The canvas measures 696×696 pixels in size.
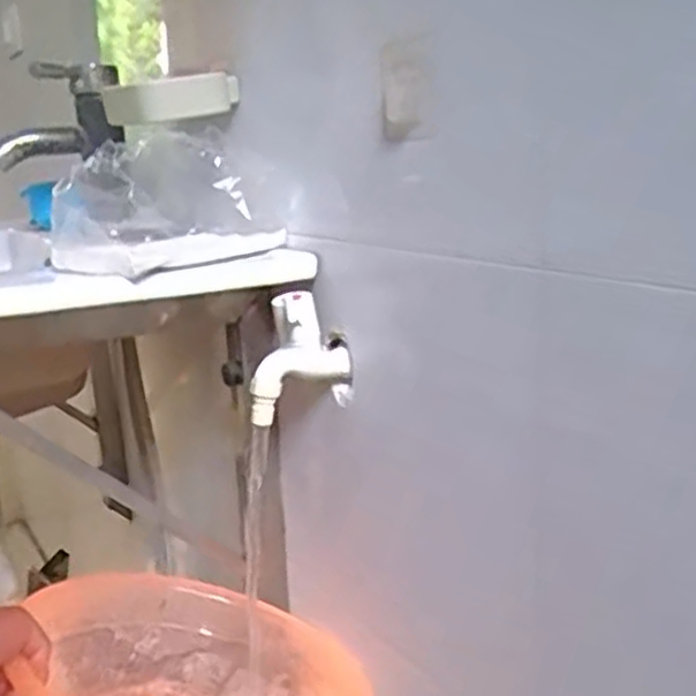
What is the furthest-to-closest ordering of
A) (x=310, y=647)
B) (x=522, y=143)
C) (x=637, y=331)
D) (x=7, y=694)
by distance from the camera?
(x=310, y=647) → (x=7, y=694) → (x=637, y=331) → (x=522, y=143)

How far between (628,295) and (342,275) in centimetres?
27.3

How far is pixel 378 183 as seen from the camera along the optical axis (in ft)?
1.884

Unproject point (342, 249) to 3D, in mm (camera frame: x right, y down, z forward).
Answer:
(-4, -73, 611)

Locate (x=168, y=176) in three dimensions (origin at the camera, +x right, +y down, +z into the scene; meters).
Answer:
(-0.145, -0.139, 0.672)

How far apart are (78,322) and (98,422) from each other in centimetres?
53.6

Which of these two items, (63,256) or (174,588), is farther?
(174,588)

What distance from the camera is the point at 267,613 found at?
714 mm

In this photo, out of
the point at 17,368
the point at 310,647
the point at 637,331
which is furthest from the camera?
the point at 17,368

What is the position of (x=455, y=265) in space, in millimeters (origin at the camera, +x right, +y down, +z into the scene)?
(66, -50, 506)

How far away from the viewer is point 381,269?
0.586 m

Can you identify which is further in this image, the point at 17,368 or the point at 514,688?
the point at 17,368

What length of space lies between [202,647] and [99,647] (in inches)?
3.28

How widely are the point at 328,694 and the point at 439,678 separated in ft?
0.443

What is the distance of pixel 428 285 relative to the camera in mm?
549

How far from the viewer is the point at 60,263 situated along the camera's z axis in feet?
1.880

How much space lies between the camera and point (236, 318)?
0.684 m

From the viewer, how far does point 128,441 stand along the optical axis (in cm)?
112.2

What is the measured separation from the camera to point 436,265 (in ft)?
1.731

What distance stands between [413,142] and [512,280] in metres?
0.109

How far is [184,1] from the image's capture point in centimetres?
71.7

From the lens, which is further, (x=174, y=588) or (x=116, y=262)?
(x=174, y=588)

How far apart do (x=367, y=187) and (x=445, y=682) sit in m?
0.446
